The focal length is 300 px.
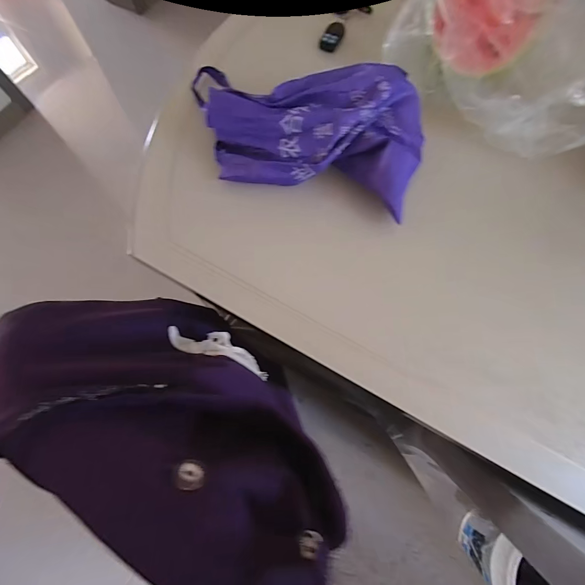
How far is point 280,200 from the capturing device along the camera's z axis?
43.3cm

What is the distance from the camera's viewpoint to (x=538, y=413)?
13.21 inches

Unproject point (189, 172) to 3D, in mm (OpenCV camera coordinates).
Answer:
(-145, -168, 423)

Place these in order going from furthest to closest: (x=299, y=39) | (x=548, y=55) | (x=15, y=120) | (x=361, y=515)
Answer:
(x=15, y=120)
(x=299, y=39)
(x=548, y=55)
(x=361, y=515)

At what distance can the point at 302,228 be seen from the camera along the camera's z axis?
43.6 cm

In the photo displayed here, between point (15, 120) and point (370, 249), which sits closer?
point (370, 249)

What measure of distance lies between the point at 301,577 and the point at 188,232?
369mm

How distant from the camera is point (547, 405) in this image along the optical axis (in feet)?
1.099

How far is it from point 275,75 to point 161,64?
2.257 metres

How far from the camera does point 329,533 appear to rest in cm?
14.6

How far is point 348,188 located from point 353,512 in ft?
1.210

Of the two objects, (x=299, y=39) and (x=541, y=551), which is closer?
(x=541, y=551)

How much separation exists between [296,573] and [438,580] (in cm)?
11.6

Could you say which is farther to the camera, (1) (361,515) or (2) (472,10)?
(2) (472,10)

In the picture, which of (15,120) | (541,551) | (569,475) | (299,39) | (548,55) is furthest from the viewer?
(15,120)

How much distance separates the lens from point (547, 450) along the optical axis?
0.322m

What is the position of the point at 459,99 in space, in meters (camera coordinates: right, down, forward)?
(0.237, -0.273, 0.428)

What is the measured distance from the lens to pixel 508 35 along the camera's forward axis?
410 mm

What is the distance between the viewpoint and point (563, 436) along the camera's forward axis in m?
0.323

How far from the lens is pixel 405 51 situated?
44.7cm

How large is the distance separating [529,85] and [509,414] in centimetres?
41.3

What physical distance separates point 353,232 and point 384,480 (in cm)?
30.1

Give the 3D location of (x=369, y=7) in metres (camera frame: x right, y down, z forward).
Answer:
(0.138, -0.510, 0.540)
